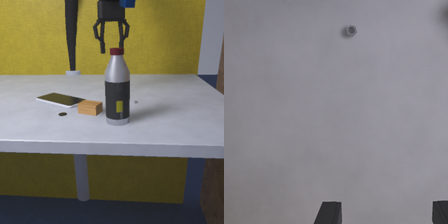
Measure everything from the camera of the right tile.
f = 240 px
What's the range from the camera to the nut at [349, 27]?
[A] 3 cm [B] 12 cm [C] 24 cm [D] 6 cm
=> [C] 24 cm
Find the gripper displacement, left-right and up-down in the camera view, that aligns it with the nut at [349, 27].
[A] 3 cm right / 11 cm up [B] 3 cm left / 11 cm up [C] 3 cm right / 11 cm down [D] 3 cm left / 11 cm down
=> [B] 3 cm left / 11 cm up
